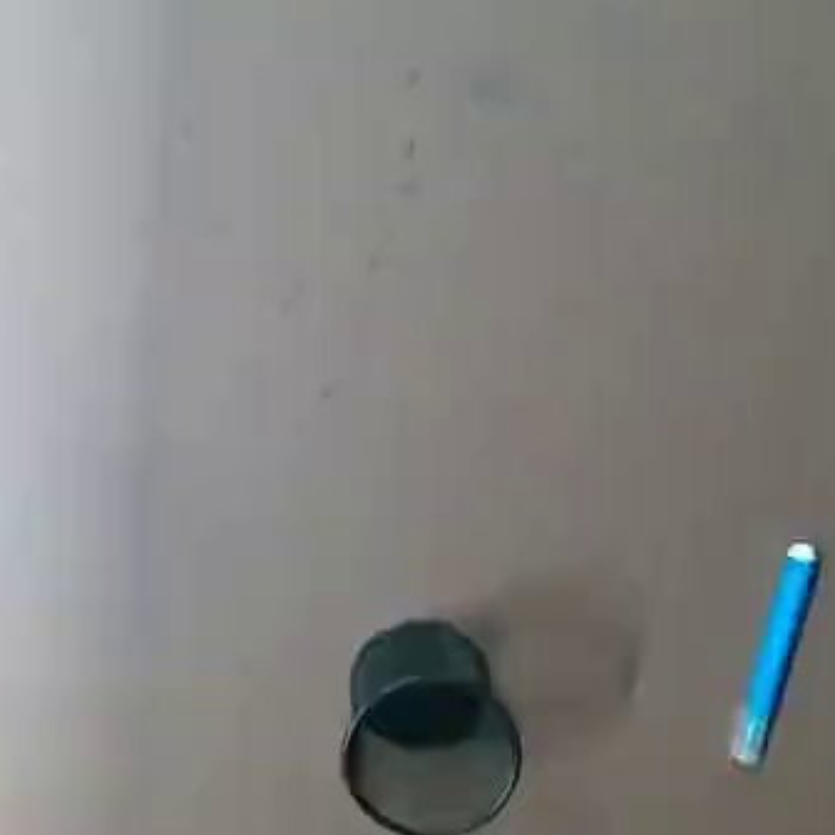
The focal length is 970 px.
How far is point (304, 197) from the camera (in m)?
0.519
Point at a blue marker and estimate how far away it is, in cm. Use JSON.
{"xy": [793, 590], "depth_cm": 55.2}
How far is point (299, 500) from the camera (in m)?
0.553
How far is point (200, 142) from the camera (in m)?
0.515
